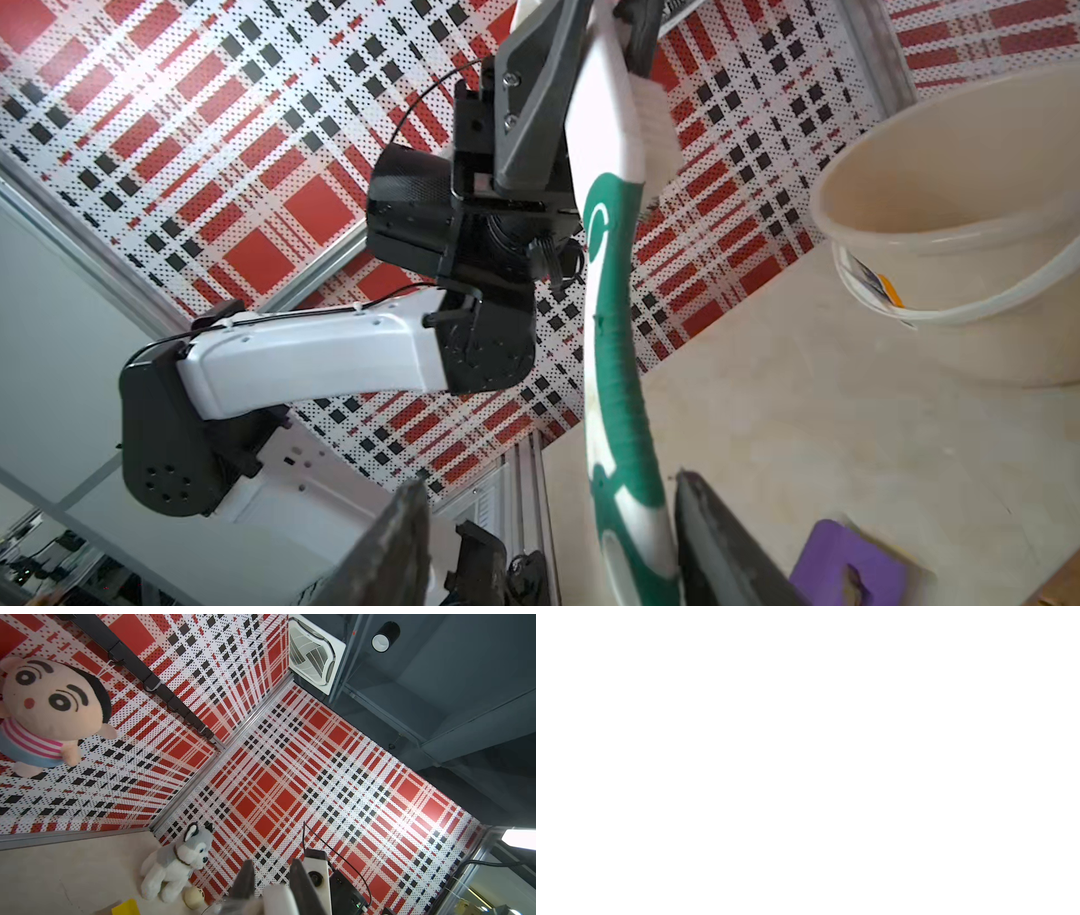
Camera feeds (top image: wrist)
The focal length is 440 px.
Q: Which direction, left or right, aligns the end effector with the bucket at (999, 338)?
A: Right.
